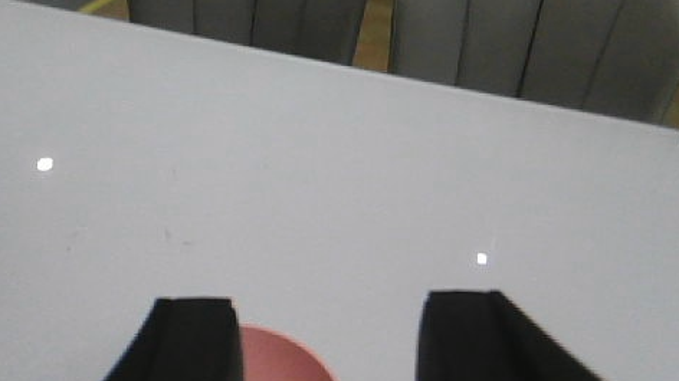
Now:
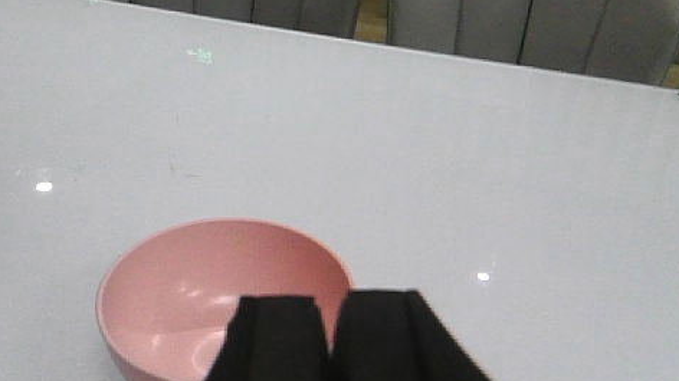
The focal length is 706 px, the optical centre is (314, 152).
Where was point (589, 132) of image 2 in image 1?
[593, 186]
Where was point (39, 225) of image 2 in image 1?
[31, 307]
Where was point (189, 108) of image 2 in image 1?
[186, 157]
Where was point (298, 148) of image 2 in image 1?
[296, 207]
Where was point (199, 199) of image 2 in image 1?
[194, 272]
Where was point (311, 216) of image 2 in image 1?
[308, 294]
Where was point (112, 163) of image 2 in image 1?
[107, 227]
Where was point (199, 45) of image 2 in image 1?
[197, 75]
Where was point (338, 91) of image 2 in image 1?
[339, 134]
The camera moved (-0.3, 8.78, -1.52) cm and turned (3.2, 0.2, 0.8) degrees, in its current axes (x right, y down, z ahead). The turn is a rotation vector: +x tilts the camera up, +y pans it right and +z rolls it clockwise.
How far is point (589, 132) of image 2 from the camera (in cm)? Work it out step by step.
Match in image 1: (593, 186)
Lens distortion: small
With the camera's turn undone = (593, 186) rotated by (-3.2, -0.2, -0.8) degrees = (592, 222)
Shift in y = 222 - 132 = 90 px
Pixels from centre = 222 - 152 = 70 px
Depth = (focal length · move down - pixels from centre · move ahead) / shift = (706 · 8.78 - 70 · (-1.52)) / 90 = (6198.68 - (-106.4)) / 90 = 6305.08 / 90 = 70.1 cm
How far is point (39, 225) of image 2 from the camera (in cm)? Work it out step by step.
Match in image 1: (31, 307)
Lens distortion: small
With the camera's turn undone = (31, 307) rotated by (-3.2, -0.2, -0.8) degrees = (27, 353)
Shift in y = 353 - 225 = 128 px
Pixels from centre = 353 - 152 = 201 px
Depth = (focal length · move down - pixels from centre · move ahead) / shift = (706 · 8.78 - 201 · (-1.52)) / 128 = (6198.68 - (-305.52)) / 128 = 6504.2 / 128 = 50.8 cm
